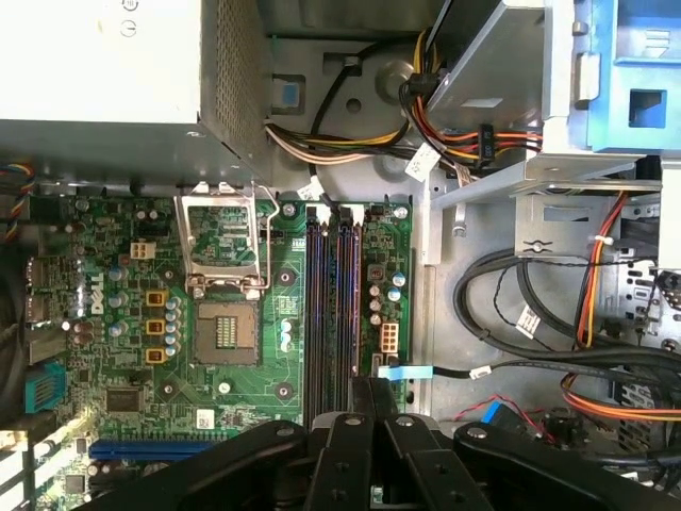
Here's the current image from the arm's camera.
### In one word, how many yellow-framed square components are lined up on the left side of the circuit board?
Three

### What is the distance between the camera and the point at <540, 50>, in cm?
It's about 15.5 cm away.

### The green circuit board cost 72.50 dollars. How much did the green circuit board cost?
The green circuit board cost 72.50 dollars.

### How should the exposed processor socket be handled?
Avoid touching its delicate contacts, and keep dust and tools away from them.

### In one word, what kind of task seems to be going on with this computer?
Assembly

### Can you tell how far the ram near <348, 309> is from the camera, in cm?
26.7 cm, roughly.

